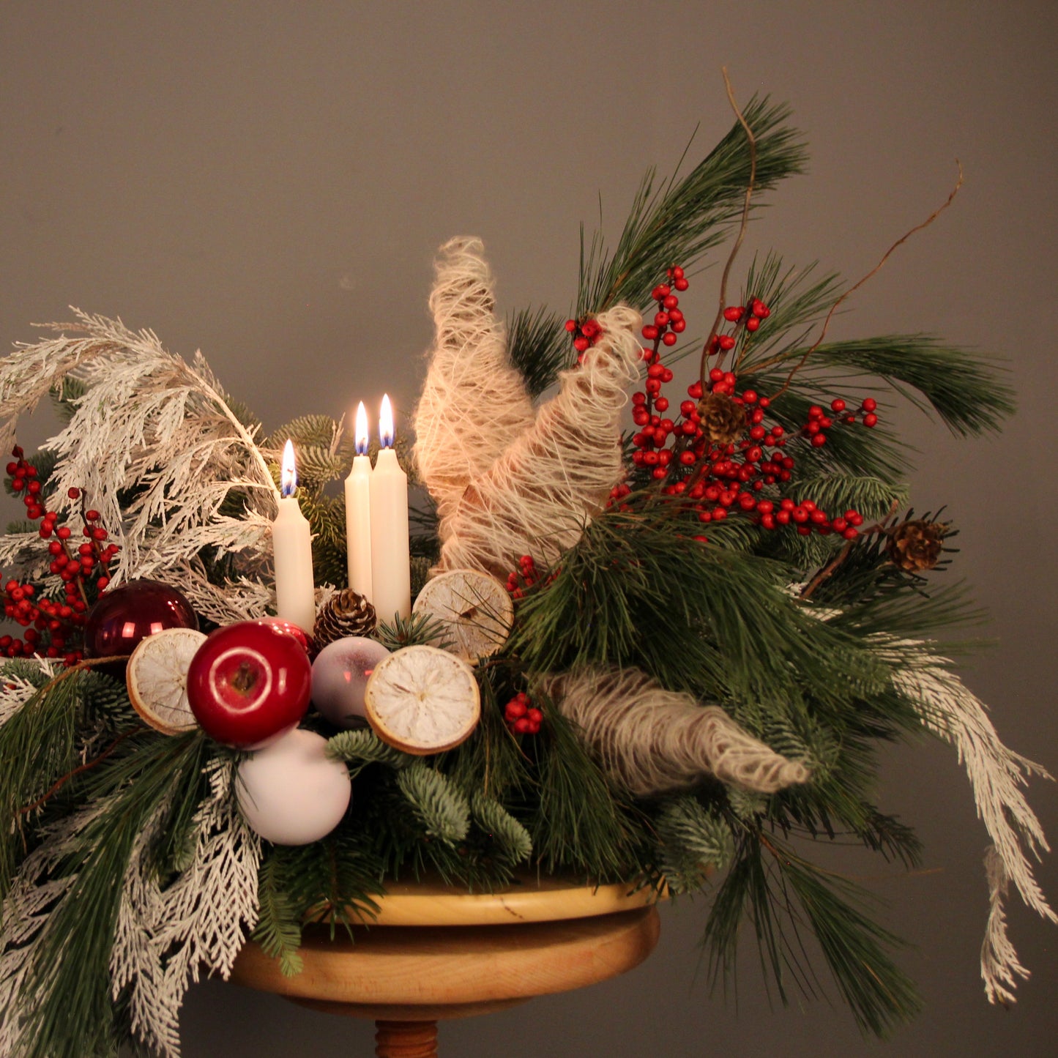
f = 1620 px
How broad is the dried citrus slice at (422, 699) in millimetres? 60 millimetres.
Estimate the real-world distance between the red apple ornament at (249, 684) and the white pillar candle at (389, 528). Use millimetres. 172 millimetres.
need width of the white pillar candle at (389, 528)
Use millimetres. 20 millimetres.
